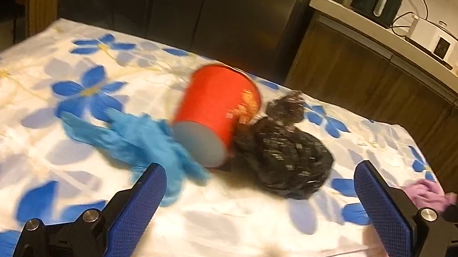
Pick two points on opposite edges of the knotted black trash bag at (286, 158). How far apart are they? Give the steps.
Real span ≈ 8.4 cm
Edges: (265, 116), (306, 198)
Span in pixels = √((306 - 265)² + (198 - 116)²) = 92 px
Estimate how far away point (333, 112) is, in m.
0.410
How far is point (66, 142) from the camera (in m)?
0.148
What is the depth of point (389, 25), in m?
0.957
